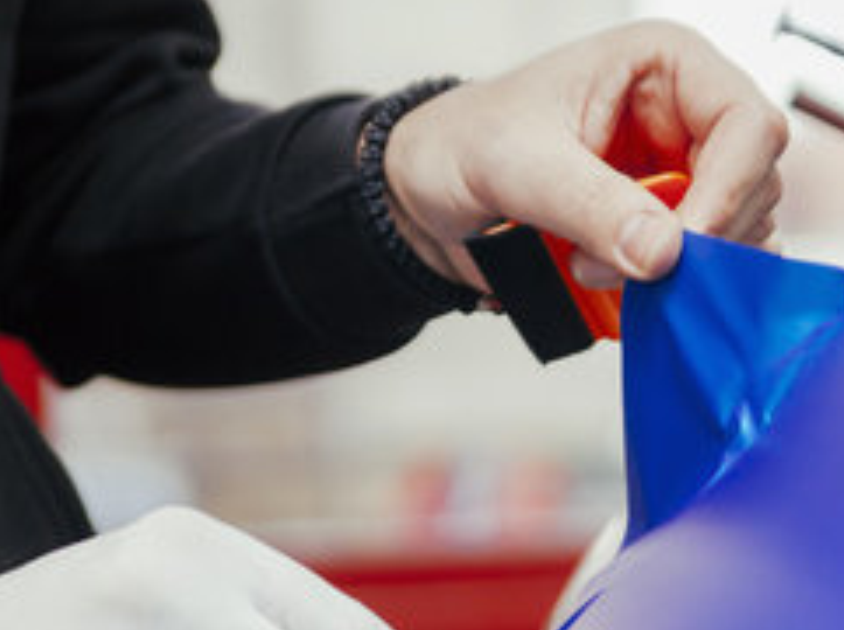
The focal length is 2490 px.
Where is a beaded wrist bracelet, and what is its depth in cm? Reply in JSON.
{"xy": [379, 194], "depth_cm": 81.9}
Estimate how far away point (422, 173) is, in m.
0.795
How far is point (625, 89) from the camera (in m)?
0.772
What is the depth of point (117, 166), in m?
0.903
